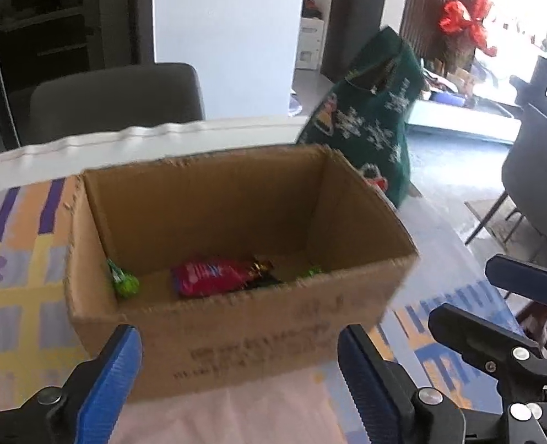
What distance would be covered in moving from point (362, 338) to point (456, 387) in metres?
0.30

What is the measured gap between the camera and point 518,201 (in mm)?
1192

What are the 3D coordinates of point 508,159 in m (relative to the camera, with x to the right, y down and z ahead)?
(1.026, -0.283, 1.195)

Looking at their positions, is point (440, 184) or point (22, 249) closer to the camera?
point (22, 249)

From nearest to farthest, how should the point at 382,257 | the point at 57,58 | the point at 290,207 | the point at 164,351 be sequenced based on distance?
the point at 164,351 < the point at 382,257 < the point at 290,207 < the point at 57,58

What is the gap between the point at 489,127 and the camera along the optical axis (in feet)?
7.97

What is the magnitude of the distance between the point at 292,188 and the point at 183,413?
0.766ft

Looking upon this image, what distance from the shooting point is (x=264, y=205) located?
1.094 ft

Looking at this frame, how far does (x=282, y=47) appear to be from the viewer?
131.2cm

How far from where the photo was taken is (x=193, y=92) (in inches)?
25.43

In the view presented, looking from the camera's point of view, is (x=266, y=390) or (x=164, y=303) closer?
(x=266, y=390)

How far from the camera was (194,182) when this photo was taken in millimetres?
288

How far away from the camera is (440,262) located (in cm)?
43.4

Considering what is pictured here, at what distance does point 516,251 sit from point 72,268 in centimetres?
212.3

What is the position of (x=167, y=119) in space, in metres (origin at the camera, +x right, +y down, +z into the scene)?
(-0.212, -0.213, 0.644)

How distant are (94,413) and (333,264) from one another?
0.986ft

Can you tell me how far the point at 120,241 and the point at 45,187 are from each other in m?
0.28

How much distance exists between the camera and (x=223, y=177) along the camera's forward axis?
0.29m

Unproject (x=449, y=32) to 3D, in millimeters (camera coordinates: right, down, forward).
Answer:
(1380, -1453, 2045)

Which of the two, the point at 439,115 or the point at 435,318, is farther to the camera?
the point at 439,115

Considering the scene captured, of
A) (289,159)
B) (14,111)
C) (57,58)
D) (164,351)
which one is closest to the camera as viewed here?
(164,351)

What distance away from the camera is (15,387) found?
0.23 m

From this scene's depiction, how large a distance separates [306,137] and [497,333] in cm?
38.4
